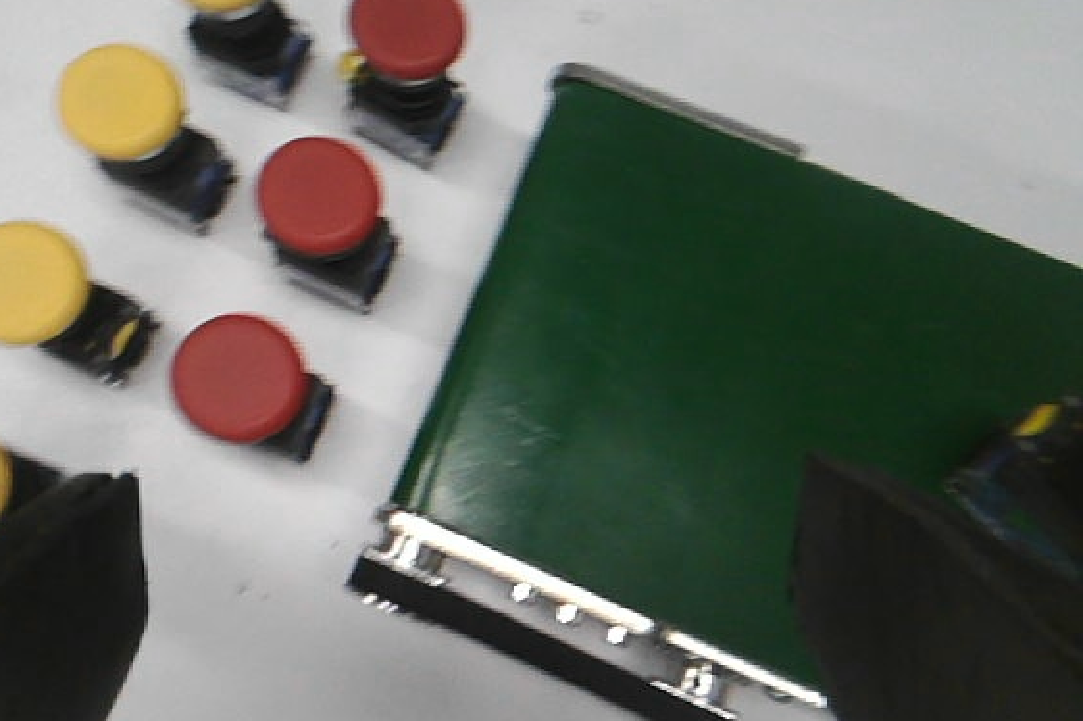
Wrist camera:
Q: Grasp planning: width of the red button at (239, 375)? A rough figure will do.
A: about 3 cm
